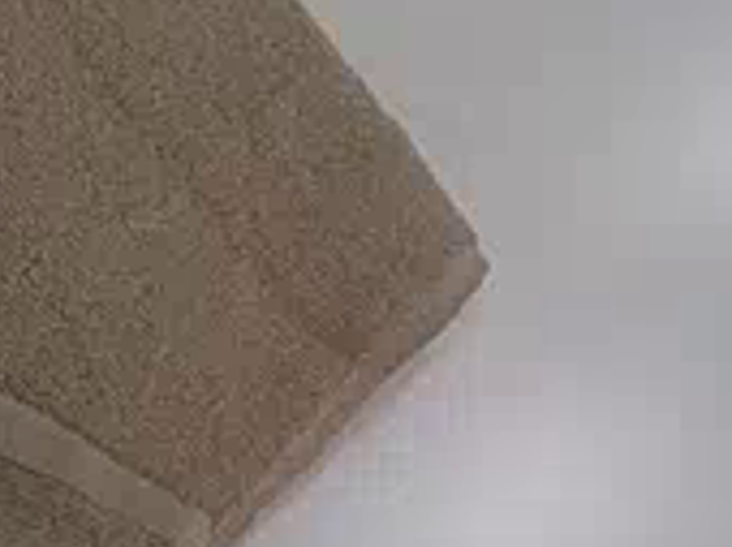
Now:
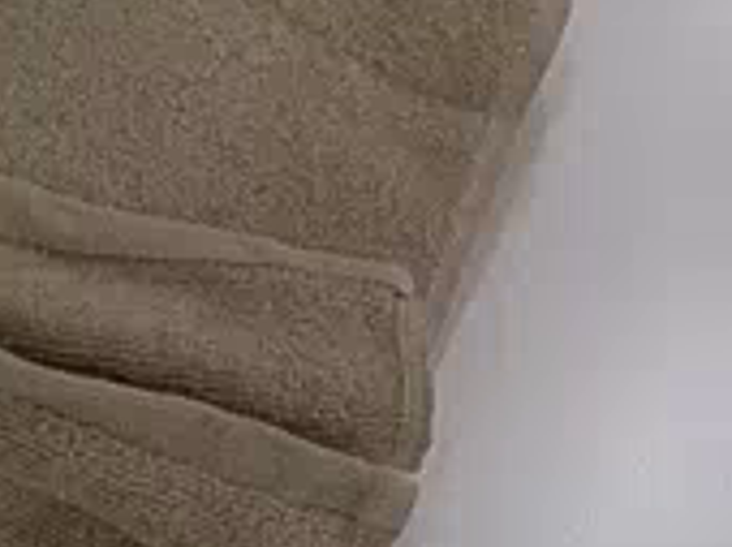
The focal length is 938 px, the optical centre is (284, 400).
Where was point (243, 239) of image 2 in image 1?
[43, 426]
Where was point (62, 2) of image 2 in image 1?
out of view
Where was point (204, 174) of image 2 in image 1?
[33, 339]
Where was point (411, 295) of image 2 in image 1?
[192, 536]
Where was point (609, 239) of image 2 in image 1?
[429, 499]
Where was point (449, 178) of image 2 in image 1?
[287, 417]
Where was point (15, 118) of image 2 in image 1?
out of view
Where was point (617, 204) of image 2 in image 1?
[452, 466]
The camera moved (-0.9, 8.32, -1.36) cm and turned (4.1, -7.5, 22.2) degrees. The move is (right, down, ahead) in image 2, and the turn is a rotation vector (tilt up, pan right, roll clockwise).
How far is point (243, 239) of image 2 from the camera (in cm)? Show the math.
Match in image 1: (43, 426)
Lens distortion: small
Corrected for the turn = (43, 426) rotated by (-4.1, 7.5, -22.2) degrees = (206, 555)
Shift in y = 555 − 239 = 316 px
Pixels from centre = 555 − 400 = 155 px
Depth = (focal length × move down − pixels from centre × move ahead) ÷ shift = (938 × 8.32 − 155 × (-1.36)) ÷ 316 = (7804.16 − (-210.8)) ÷ 316 = 8014.96 ÷ 316 = 25.4 cm
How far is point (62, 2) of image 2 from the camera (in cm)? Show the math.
Match in image 1: out of view, so can't triangulate
Depth ≈ 26.1 cm
